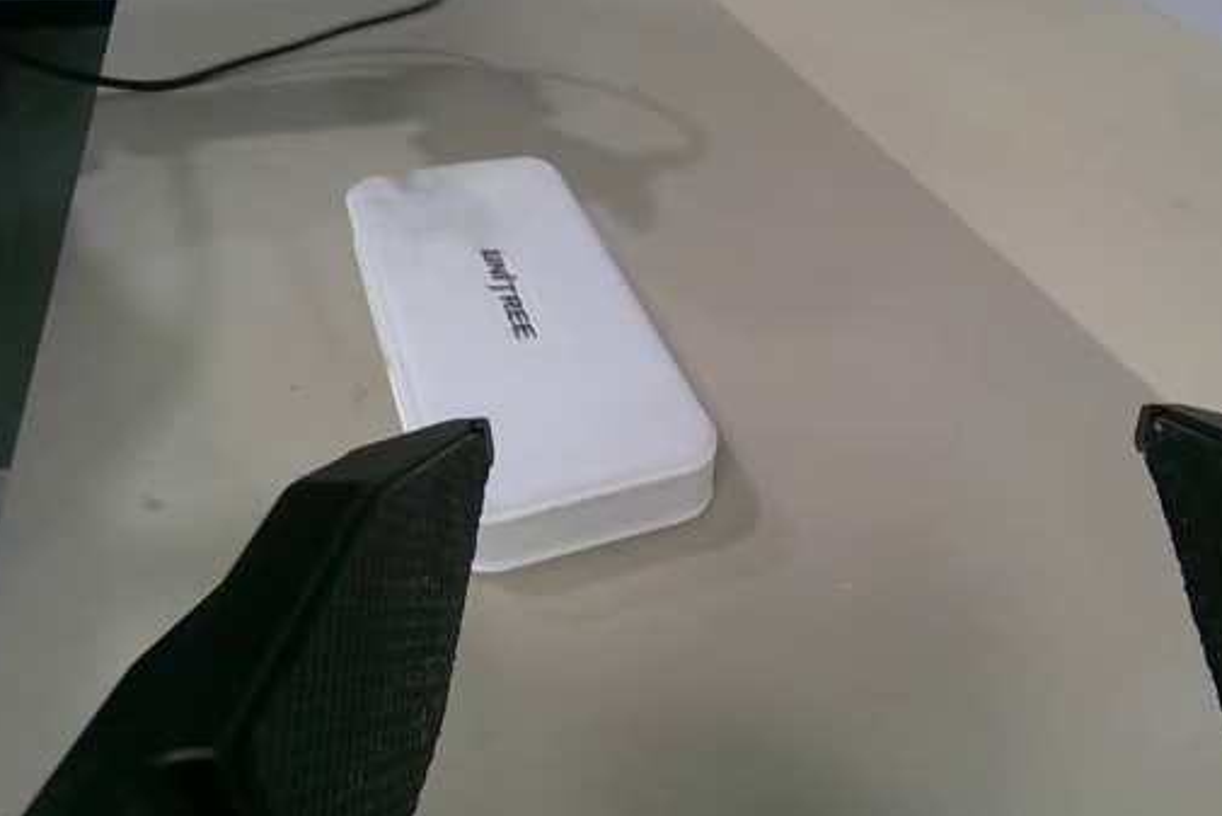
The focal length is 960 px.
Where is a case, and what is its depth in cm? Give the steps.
Pixel: (526, 354)
Edges: (399, 415), (634, 295)
Span in the image = √((634 − 399)² + (415 − 295)²) = 264 px
True span ≈ 8.5 cm
Depth = focal length × true span / span in the image = 960 × 8.5 / 264 = 30.9 cm
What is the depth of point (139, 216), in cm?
35.5
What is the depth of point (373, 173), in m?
0.399
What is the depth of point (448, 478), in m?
0.090
